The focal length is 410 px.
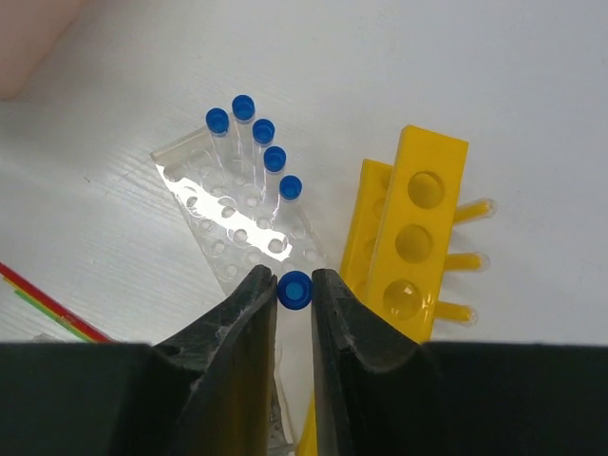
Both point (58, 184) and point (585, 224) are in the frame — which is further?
point (585, 224)

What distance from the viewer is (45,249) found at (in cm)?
29.3

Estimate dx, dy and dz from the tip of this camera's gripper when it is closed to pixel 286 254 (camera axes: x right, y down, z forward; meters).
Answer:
(-0.010, 0.002, 0.160)

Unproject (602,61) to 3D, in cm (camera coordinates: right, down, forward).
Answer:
(26.3, -14.7, 35.8)

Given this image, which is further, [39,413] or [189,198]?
[189,198]

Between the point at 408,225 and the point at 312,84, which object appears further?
the point at 312,84

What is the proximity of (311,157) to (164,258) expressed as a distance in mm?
135

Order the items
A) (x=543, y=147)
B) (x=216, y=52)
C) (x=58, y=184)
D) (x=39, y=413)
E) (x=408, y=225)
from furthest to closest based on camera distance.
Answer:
(x=543, y=147) > (x=216, y=52) > (x=58, y=184) > (x=408, y=225) > (x=39, y=413)

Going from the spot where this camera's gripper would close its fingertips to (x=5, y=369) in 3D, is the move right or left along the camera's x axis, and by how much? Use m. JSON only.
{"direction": "left", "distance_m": 0.020}

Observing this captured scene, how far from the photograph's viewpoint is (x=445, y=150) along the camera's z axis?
9.27 inches

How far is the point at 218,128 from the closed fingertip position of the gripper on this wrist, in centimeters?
12.1

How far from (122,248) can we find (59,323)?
68 mm

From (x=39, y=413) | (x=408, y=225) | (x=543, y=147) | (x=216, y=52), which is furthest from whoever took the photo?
(x=543, y=147)

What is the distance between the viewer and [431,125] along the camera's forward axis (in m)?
0.335

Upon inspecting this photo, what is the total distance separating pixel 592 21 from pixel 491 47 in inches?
3.98

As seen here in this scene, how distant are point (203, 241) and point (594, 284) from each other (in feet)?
1.041

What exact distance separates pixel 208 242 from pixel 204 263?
0.052 ft

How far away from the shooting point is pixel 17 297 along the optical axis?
0.943ft

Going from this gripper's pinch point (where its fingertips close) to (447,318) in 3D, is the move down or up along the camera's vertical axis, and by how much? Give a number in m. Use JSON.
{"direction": "down", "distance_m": 0.036}

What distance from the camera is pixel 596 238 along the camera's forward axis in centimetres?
34.0

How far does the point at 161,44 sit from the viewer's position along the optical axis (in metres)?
0.317

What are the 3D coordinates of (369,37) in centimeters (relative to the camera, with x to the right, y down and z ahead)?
(5.4, -15.7, 33.7)

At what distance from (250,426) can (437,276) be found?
0.579 feet

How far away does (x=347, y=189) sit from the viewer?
32.2 centimetres

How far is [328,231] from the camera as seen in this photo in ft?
1.039

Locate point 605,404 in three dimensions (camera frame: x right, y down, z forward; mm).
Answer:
(23, 13, 30)

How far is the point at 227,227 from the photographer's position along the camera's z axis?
0.307m
